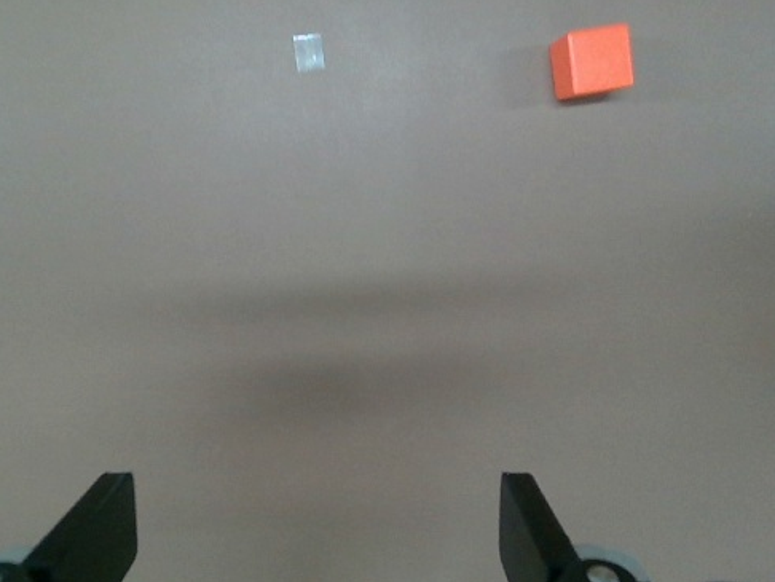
Prompt: vertical gripper-frame offset to the red block at 594,61?
Response: Up: 18.7 centimeters

Prompt: Give the lateral move that would center the gripper on the red block at 594,61.
Response: Right: 20.0 centimeters

Prompt: what is distance of the red block at 594,61 to the camera
Response: 49.7 centimeters

